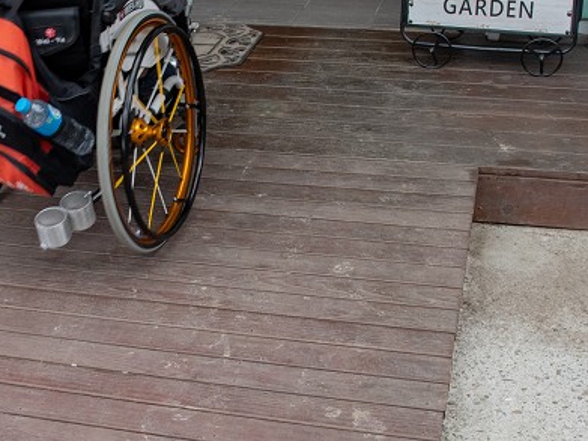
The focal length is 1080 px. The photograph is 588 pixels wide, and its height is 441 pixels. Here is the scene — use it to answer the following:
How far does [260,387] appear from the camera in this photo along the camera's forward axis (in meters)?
2.48

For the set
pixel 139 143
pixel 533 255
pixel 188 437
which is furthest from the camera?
pixel 533 255

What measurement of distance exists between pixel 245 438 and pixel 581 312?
1.22 m

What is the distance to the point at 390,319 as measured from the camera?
2.72m

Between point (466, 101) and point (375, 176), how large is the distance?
73cm

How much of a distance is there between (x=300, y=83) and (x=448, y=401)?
1.74m

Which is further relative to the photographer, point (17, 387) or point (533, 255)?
point (533, 255)

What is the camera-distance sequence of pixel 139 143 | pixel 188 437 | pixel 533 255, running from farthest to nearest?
pixel 533 255
pixel 139 143
pixel 188 437

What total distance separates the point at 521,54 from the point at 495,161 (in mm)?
1057

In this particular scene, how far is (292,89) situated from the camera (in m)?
4.08

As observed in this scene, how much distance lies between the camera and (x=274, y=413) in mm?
2402

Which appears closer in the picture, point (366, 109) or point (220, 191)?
point (220, 191)

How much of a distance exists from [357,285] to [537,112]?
1337mm

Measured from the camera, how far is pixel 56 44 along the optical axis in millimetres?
2588

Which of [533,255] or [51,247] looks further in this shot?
[533,255]

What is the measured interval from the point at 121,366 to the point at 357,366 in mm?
556

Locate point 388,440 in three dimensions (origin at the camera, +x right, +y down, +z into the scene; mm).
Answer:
(199, 469, 2340)

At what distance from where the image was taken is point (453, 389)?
279cm

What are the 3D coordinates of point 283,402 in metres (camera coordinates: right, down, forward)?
(-0.03, 0.41, 2.43)

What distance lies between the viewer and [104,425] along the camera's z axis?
235 centimetres

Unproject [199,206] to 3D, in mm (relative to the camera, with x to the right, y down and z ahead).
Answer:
(-284, -40, 3203)

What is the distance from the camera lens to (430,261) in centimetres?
297

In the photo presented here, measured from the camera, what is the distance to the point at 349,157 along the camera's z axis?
3542mm
